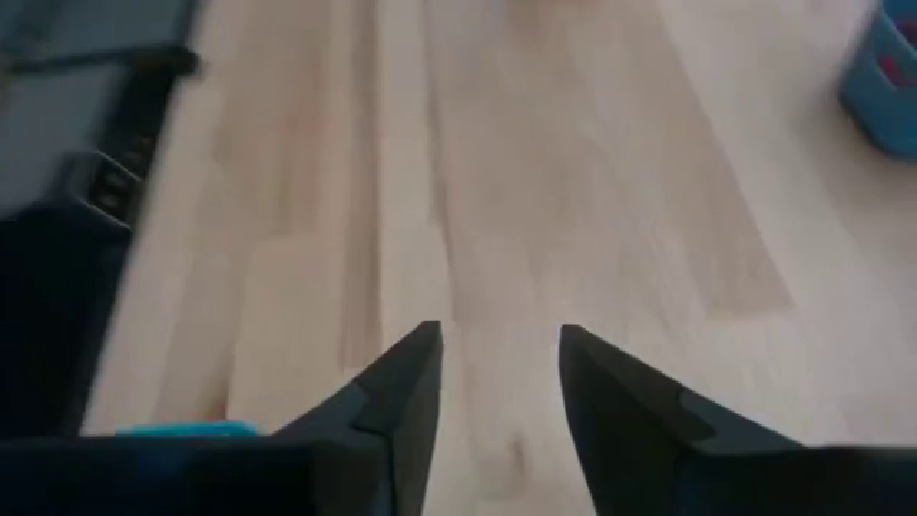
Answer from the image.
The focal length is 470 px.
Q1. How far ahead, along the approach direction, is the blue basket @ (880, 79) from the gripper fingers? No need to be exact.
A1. About 20 centimetres.

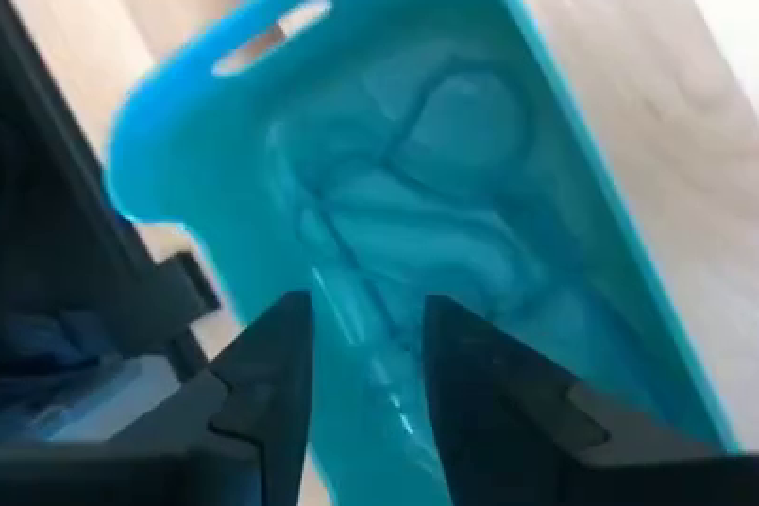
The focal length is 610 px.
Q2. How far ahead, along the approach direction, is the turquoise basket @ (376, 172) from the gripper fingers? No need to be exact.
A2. About 8 centimetres.

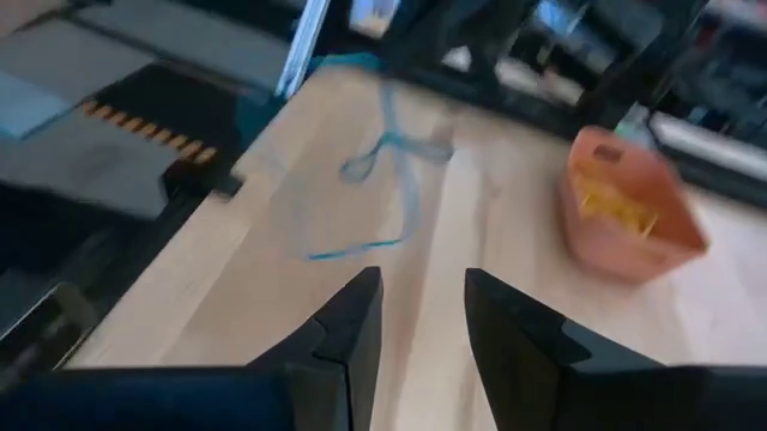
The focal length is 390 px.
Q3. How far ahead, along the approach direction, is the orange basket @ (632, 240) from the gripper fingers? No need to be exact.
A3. About 19 centimetres.

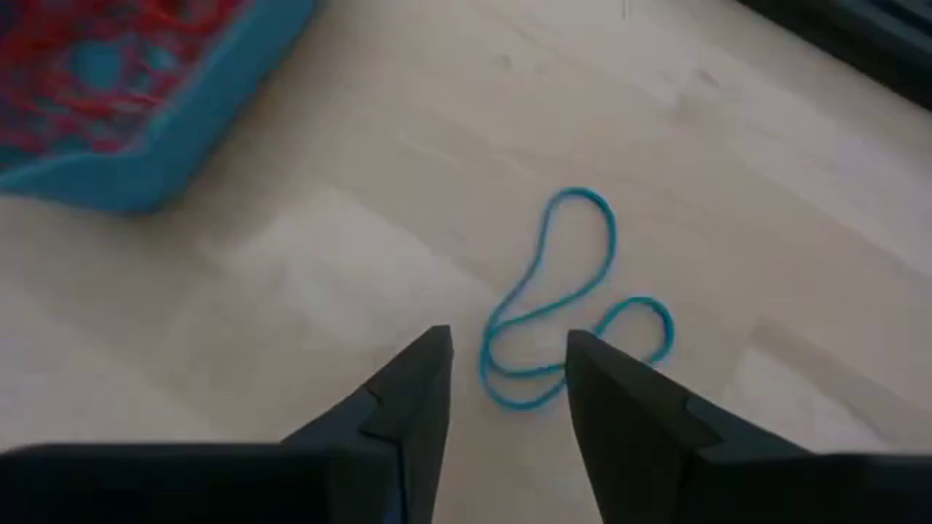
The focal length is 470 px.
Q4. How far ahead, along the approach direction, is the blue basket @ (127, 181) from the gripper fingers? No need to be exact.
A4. About 5 centimetres.

